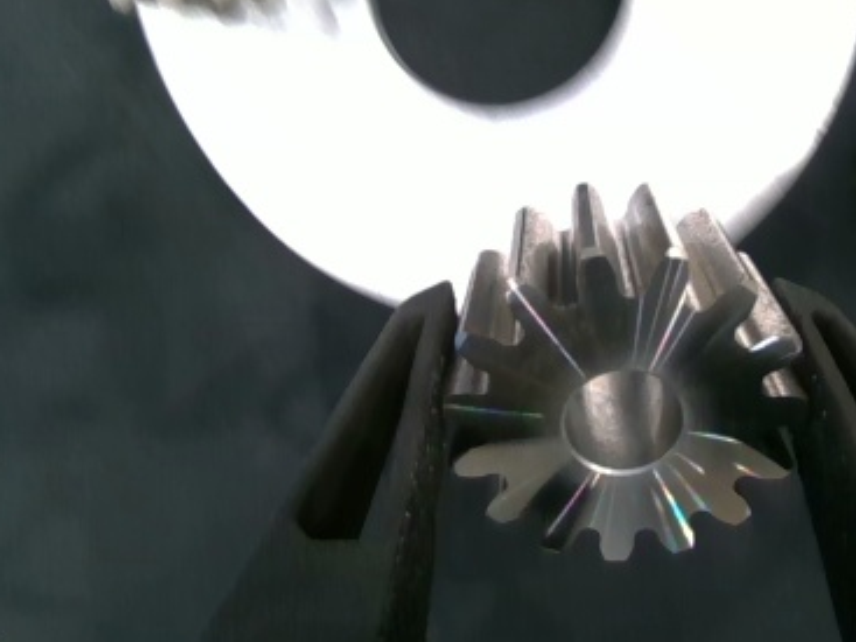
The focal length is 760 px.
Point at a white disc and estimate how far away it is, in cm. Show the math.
Pixel: (386, 173)
Edges: (183, 112), (831, 112)
Span in the image = 831 − 183 = 648 px
Real span ≈ 12.8 cm
Distance from the camera = focal length × real span ÷ span in the image = 760 × 12.8 ÷ 648 = 15.0 cm
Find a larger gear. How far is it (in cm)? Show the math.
Pixel: (626, 388)
Edges: (457, 340), (802, 409)
Span in the image = √((802 − 457)² + (409 − 340)²) = 352 px
Real span ≈ 4.6 cm
Distance from the camera = focal length × real span ÷ span in the image = 760 × 4.6 ÷ 352 = 9.9 cm
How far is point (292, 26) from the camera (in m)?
0.143
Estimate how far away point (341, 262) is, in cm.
16.1
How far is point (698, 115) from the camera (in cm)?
14.9
